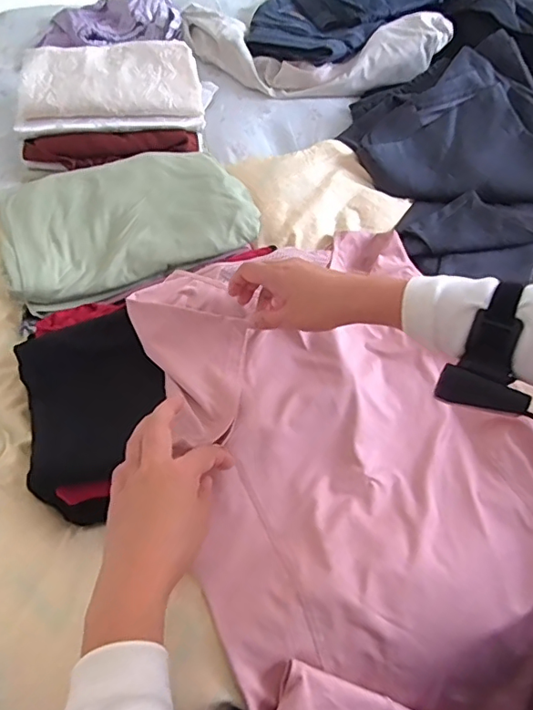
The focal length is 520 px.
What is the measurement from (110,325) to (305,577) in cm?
31.1

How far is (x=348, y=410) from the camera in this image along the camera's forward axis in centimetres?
53.1

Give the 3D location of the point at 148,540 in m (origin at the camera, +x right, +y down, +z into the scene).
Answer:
(-0.080, 0.125, 0.365)

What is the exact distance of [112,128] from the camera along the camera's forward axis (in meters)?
0.739

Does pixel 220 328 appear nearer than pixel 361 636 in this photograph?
No

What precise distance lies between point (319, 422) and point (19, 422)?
12.28 inches

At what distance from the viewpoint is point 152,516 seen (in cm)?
37.7

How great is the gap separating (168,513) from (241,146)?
612mm

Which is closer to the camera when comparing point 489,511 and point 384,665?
point 384,665

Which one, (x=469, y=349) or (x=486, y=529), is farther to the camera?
(x=486, y=529)

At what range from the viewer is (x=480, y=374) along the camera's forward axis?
1.380ft

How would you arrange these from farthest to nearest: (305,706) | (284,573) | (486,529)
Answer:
(486,529)
(284,573)
(305,706)

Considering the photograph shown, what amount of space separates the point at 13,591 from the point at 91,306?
0.283 m

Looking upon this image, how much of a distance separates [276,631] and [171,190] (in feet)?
1.662

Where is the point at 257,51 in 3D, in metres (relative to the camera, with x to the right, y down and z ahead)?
(-0.015, -0.535, 0.890)

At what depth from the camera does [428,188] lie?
2.456 feet

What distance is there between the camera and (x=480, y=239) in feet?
2.257

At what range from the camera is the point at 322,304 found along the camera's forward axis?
0.465m

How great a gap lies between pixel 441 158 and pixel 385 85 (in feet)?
0.732

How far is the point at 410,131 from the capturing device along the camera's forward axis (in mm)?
786

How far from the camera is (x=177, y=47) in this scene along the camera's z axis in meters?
0.765

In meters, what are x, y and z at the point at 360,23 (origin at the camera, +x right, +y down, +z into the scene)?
(0.171, -0.602, 0.909)

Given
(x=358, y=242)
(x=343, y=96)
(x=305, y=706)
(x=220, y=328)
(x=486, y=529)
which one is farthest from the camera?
(x=343, y=96)
